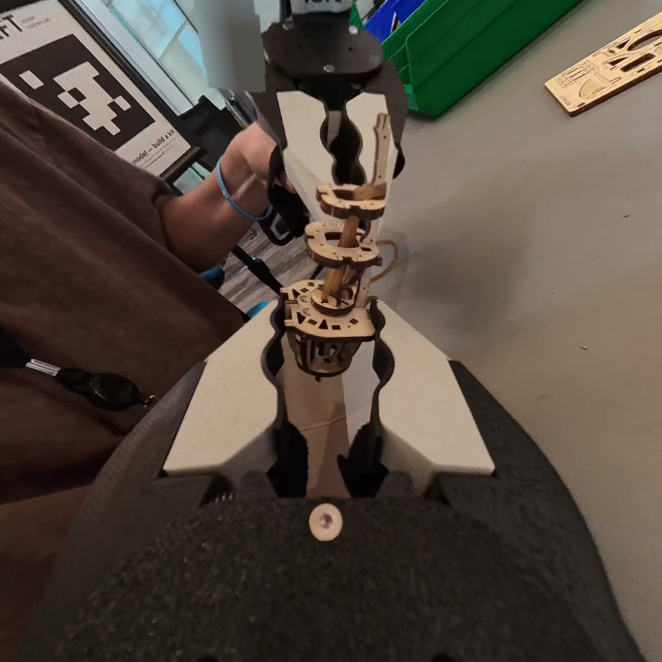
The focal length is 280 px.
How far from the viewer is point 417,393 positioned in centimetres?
8.0

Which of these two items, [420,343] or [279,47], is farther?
[279,47]

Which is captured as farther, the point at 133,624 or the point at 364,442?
the point at 364,442

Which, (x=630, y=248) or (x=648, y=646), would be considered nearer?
(x=648, y=646)

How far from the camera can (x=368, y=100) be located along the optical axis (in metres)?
0.162

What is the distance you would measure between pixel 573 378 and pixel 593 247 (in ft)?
0.275

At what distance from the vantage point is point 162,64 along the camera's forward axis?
12.575ft

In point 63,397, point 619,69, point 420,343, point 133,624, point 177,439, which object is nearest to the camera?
point 133,624

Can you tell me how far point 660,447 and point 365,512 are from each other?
122 mm

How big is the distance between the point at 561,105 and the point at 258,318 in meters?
0.334

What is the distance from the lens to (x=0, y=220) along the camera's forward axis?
0.205 metres

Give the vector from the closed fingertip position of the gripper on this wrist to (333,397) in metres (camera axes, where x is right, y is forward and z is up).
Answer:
(0.003, 0.060, -0.066)

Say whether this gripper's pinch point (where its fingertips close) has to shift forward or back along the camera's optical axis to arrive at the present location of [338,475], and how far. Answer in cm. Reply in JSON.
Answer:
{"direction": "forward", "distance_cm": 2.0}

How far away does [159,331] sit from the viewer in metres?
0.269

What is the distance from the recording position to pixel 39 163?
0.774 ft

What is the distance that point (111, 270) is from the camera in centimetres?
25.2

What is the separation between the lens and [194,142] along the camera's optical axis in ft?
2.005

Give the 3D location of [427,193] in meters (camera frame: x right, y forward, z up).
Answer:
(0.104, 0.301, 0.149)

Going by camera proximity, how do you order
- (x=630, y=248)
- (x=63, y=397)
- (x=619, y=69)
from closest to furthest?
(x=630, y=248) < (x=63, y=397) < (x=619, y=69)

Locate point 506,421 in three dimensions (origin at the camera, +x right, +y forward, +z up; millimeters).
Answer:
(46, 72, -24)

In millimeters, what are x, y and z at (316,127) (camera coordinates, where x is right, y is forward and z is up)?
(-8, 150, 110)

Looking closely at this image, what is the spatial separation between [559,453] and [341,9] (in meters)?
0.270

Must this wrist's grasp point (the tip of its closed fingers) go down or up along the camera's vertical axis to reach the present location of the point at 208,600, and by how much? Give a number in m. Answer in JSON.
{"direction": "down", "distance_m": 0.055}

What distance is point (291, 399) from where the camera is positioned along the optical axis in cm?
24.3

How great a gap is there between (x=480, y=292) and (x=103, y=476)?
0.203 meters

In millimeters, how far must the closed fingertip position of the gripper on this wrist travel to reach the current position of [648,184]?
194

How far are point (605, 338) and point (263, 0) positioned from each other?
4758 millimetres
